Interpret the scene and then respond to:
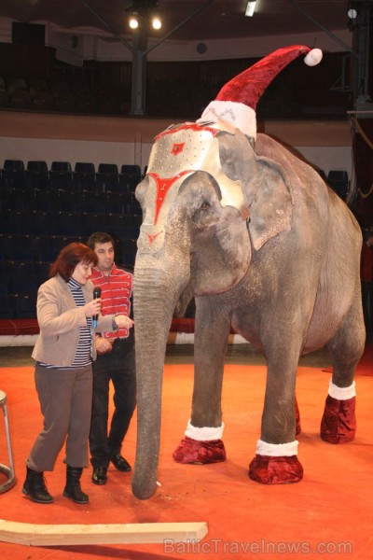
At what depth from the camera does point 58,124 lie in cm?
1441

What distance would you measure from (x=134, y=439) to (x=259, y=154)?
7.44ft

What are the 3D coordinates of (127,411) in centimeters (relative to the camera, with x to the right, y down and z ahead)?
(-36, 80, 472)

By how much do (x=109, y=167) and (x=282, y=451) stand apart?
11678 millimetres

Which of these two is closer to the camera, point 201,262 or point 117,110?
point 201,262

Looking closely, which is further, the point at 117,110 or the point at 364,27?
the point at 117,110

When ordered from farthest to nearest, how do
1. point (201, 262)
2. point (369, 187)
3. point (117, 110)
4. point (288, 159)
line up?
1. point (117, 110)
2. point (369, 187)
3. point (288, 159)
4. point (201, 262)

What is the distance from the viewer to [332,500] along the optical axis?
437 cm

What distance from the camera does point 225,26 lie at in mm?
18094

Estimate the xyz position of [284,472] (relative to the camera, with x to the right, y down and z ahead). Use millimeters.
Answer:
(586, 1147, 4625)

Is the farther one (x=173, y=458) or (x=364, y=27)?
(x=364, y=27)

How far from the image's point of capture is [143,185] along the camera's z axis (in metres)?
4.09

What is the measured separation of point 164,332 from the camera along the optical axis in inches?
150

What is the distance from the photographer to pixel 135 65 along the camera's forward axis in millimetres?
13930

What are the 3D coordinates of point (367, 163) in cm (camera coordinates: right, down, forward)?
(280, -179, 1200)

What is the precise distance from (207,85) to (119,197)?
4.44m

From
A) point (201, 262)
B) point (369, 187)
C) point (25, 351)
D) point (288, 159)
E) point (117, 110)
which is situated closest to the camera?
point (201, 262)

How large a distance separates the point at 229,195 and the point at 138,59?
10576mm

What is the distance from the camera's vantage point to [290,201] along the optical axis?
439 centimetres

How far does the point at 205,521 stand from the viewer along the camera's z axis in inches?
158

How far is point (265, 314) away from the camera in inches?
183

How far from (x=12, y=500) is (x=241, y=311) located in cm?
173

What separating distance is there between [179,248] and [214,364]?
4.42 feet
